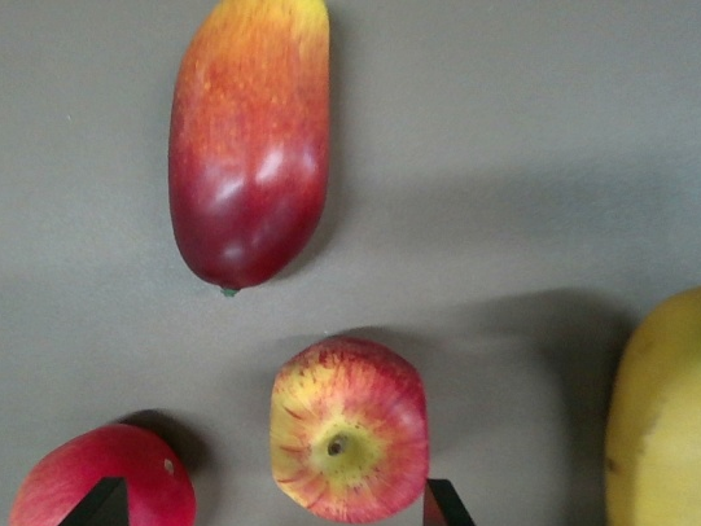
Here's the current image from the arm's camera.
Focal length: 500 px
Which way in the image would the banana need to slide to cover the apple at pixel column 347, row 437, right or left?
Left.
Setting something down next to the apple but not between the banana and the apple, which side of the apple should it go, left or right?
Left.
